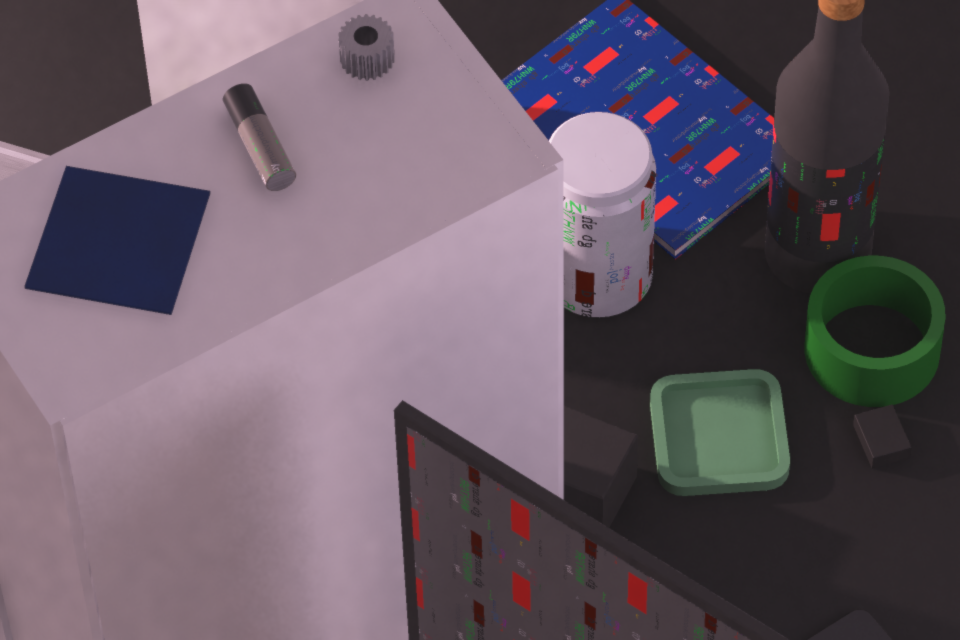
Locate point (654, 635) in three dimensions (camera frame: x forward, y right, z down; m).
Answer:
(2.192, 0.096, 0.173)

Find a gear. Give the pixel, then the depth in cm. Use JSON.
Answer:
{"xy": [366, 47], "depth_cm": 223.5}

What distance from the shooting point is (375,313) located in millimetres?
2218

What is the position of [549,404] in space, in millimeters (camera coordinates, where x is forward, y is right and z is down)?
(2407, 42, 51)

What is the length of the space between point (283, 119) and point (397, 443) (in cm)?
19.2

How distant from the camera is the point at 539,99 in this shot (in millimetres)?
2912

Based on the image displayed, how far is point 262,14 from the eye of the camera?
7.568 feet

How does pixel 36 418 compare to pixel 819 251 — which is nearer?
pixel 36 418

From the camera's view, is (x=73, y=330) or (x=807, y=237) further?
(x=807, y=237)

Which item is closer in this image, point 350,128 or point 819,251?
point 350,128

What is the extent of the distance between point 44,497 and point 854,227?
29.39 inches

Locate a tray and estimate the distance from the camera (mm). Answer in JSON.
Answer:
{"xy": [719, 432], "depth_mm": 2762}

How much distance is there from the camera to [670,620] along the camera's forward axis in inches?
85.27

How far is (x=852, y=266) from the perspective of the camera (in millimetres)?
2782

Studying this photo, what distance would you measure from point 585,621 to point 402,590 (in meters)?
0.267

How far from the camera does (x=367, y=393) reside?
227.7 cm

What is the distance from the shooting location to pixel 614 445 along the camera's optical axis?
8.841ft

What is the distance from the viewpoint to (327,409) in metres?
2.266

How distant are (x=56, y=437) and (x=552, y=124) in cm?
83.7
